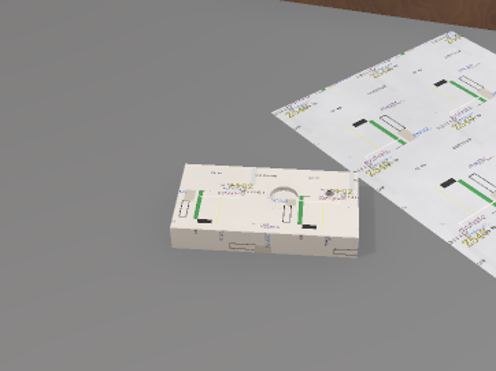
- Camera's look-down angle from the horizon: 40 degrees
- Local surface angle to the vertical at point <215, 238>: 0 degrees
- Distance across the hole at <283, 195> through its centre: 2 cm
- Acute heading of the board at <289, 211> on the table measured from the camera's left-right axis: 5 degrees
